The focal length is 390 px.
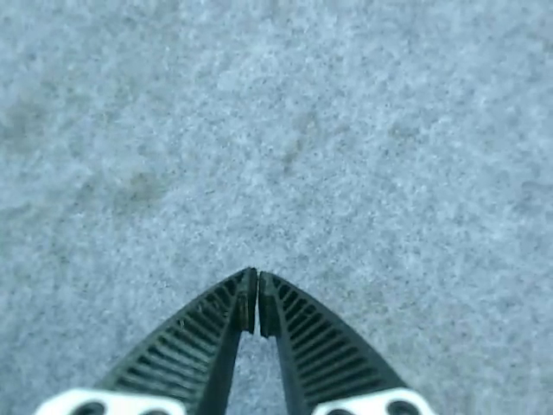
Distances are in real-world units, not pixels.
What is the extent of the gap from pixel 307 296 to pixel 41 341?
0.334 feet

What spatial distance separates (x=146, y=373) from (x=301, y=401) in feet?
0.11

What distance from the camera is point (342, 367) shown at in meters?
0.09

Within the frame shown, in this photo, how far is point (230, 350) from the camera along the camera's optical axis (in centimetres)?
9.9

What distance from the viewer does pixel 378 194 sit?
0.14 metres

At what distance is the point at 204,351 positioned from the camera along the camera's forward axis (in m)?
0.09

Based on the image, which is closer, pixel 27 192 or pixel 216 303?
pixel 216 303

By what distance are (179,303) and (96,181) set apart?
0.06 m

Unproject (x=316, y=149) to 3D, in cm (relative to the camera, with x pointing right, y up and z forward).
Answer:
(1.1, 2.2, 14.4)

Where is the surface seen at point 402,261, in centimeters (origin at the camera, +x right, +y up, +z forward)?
(4.0, -1.9, 13.5)

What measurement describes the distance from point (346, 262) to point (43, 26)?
0.15 meters

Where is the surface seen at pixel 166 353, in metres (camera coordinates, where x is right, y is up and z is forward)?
(-0.027, -0.032, 0.087)

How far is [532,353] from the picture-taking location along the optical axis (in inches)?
5.02

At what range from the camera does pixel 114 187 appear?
0.483ft

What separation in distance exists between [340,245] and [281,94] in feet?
0.20

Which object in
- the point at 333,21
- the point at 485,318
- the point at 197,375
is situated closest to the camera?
the point at 197,375

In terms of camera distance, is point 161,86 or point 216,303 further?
point 161,86

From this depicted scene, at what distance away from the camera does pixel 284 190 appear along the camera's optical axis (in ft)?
0.47

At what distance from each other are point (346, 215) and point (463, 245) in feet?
0.14

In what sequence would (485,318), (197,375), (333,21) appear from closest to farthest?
(197,375) → (485,318) → (333,21)

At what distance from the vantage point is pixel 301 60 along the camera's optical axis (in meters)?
0.15

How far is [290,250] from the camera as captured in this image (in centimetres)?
13.9
